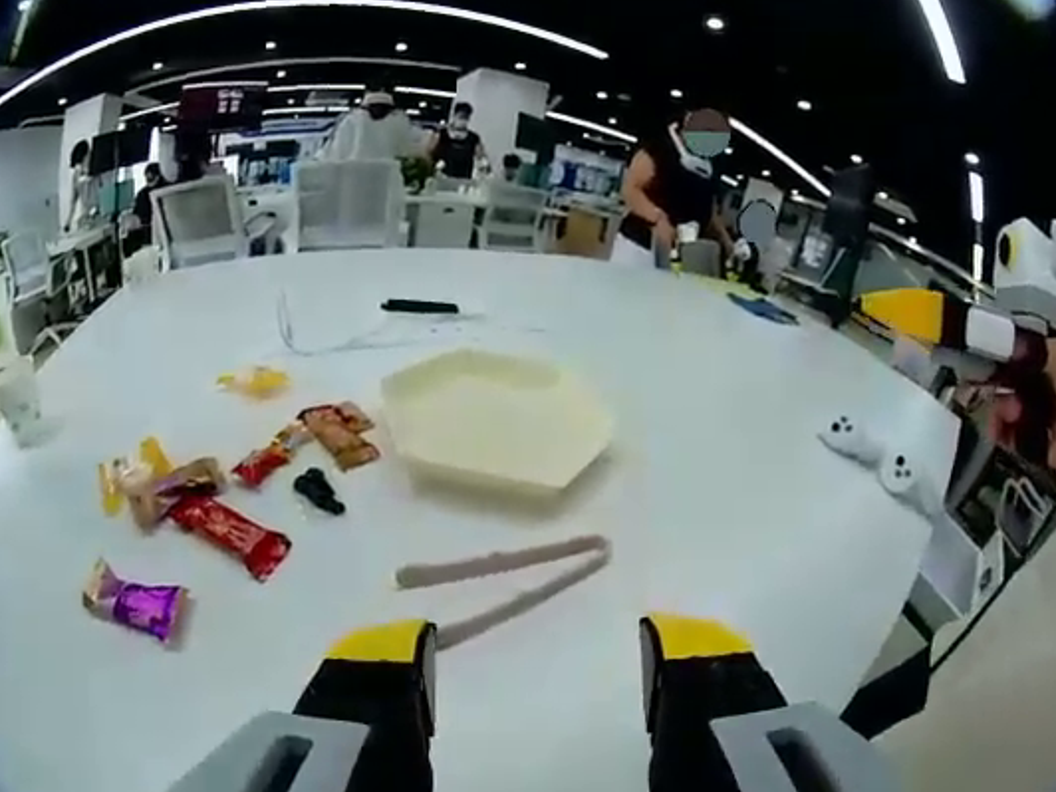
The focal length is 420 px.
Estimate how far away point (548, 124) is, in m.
3.35
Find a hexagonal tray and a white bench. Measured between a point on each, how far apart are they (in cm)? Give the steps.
Hexagonal tray: at (491, 419), depth ≈ 39.9 cm
White bench: at (717, 451), depth ≈ 43.1 cm
Gap across the image ≈ 24.6 cm
Depth gap = 43.1 − 39.9 = 3.2 cm
Straight-line distance = √(gap across the image² + depth gap²) = √(24.6² + 3.2²) = 24.8 cm
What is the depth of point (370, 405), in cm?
38.9
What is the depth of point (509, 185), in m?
2.73
